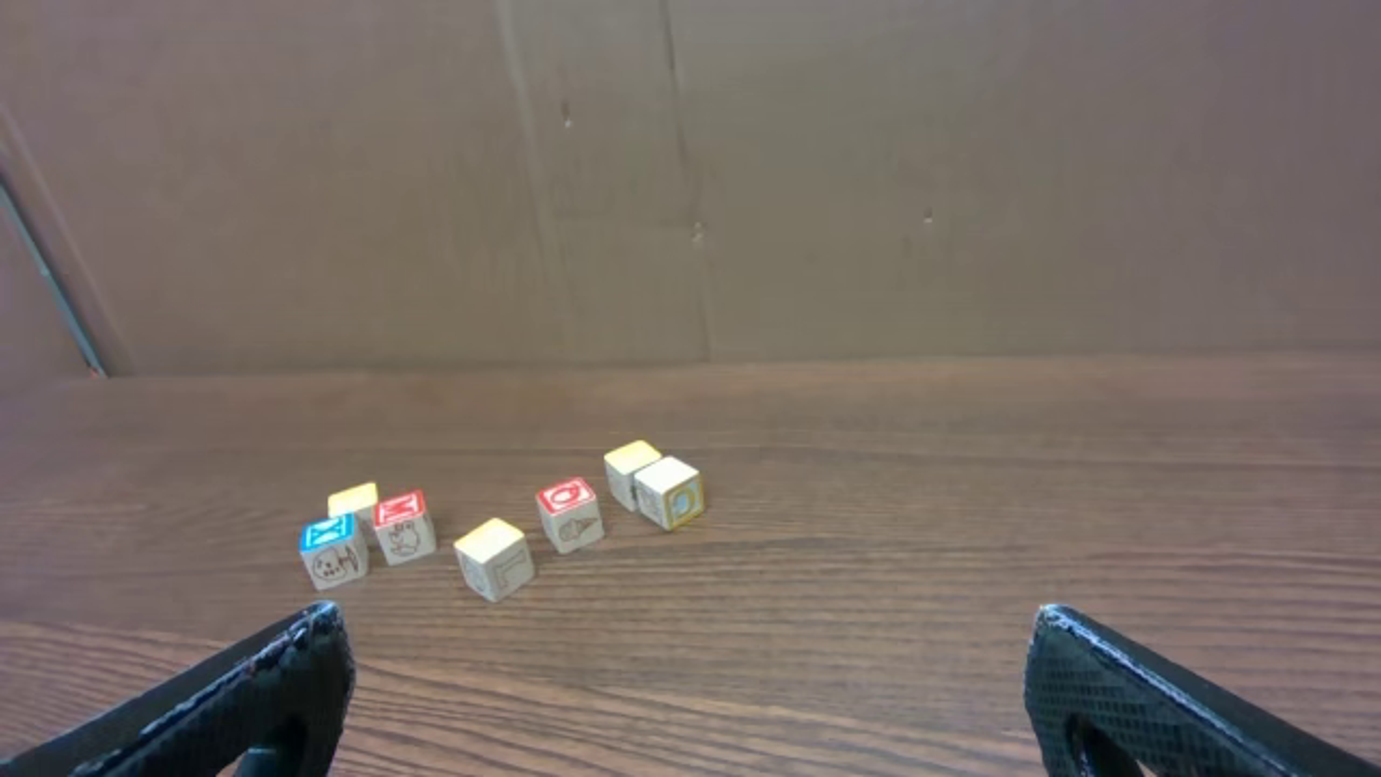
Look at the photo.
Query: Tell me how wide the pale block near x=490, y=549 is. Reply in plain English.
Result: The width of the pale block near x=490, y=549 is 4.2 cm.
